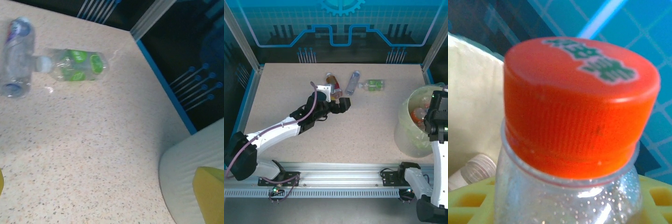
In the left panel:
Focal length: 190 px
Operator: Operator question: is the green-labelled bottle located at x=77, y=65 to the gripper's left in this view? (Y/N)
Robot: Y
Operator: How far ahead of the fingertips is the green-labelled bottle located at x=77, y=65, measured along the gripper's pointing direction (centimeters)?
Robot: 31.4 cm
